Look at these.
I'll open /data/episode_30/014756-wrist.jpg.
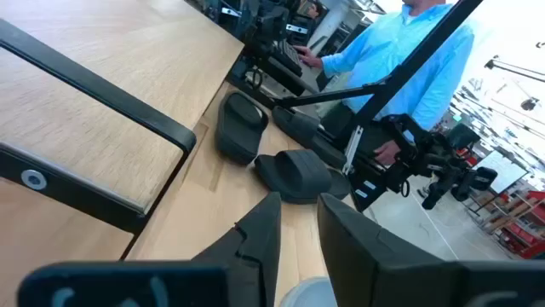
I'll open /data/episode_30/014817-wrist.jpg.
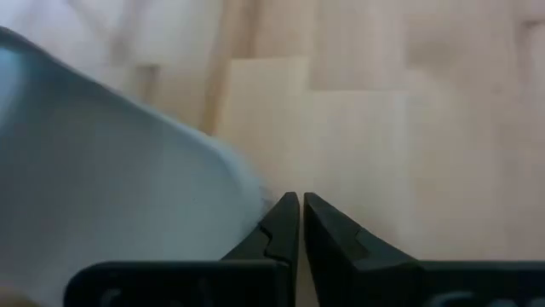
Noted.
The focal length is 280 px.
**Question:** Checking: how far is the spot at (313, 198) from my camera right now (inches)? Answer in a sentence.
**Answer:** The z-distance from the camera to the spot at (313, 198) is 3.9 inches.

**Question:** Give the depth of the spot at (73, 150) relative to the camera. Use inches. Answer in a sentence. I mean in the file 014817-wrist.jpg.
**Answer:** Judging by eye, the spot at (73, 150) is 5.3 inches from the camera.

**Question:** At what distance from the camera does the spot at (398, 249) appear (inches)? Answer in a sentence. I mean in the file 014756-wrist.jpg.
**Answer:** The camera is separated from the spot at (398, 249) by 2.5 inches.

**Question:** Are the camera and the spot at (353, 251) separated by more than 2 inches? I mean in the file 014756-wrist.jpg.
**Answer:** Yes.

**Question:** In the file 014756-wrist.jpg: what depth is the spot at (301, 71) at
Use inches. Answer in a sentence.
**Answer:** Judging by eye, the spot at (301, 71) is 43.0 inches from the camera.

